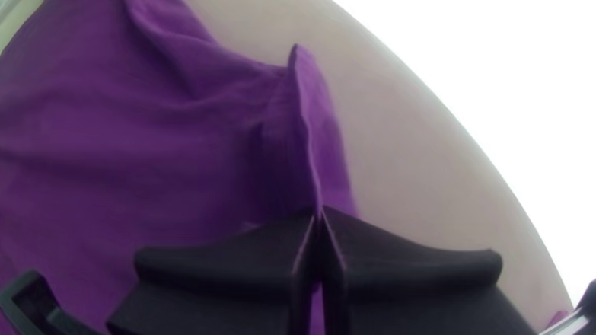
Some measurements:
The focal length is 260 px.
| closer: the spot at [477, 125] or the spot at [215, 132] | The spot at [215, 132] |
| further back: the spot at [415, 3] or the spot at [409, 223] | The spot at [415, 3] |
| depth order the spot at [194, 140] vs the spot at [522, 151] - farther | The spot at [522, 151] |
| the spot at [149, 2] z distance from camera | 178 mm |
| point-to-point distance the spot at [215, 132]–the spot at [415, 3] | 240 mm |
| measured distance the spot at [522, 151] to the spot at [149, 2] | 391 mm |
| distance from the spot at [194, 140] to the spot at [477, 125] | 229 mm |
